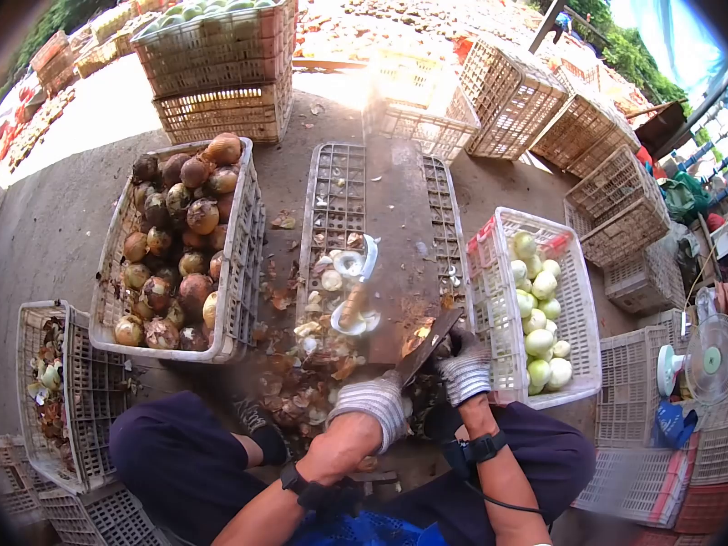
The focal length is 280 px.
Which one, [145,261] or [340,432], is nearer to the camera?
[340,432]

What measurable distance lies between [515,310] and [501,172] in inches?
33.26

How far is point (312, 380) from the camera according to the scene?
25.39 inches

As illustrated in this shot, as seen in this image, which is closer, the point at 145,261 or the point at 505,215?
the point at 145,261

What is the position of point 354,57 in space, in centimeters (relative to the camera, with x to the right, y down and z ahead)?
(-5.5, -120.8, 122.1)

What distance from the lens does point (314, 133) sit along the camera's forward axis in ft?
3.317

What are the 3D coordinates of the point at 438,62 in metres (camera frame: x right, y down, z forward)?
(0.324, -0.937, 0.950)

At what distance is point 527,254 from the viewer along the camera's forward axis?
2.314 feet

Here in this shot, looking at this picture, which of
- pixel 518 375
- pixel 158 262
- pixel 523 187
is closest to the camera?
pixel 518 375

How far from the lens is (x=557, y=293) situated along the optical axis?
76.6 centimetres

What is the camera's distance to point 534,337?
2.068ft

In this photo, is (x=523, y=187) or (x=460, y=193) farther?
(x=523, y=187)

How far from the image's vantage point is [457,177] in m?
1.045

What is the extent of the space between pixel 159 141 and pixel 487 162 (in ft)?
4.877

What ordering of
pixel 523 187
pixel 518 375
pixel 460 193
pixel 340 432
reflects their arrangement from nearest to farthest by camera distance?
pixel 340 432 < pixel 518 375 < pixel 460 193 < pixel 523 187

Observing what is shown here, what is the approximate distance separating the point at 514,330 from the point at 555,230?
0.392 m

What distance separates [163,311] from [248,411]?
1.045 ft

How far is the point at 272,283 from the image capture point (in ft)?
2.489

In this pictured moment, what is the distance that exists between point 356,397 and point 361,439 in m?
0.054

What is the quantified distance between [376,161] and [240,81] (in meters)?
0.555

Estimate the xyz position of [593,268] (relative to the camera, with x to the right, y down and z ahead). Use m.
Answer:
(1.173, -0.043, 1.078)

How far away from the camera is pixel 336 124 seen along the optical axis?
1.051 metres

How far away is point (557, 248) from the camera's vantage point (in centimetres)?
77.3
